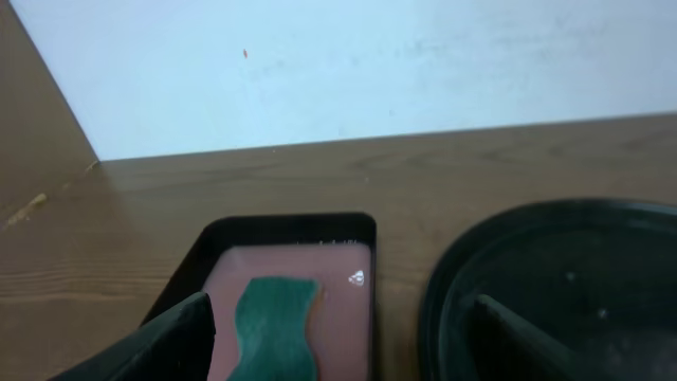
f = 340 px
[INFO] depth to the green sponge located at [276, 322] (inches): 11
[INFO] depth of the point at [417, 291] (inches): 12
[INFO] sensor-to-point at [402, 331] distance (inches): 11
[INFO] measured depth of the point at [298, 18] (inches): 20
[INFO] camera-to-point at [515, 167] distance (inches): 19
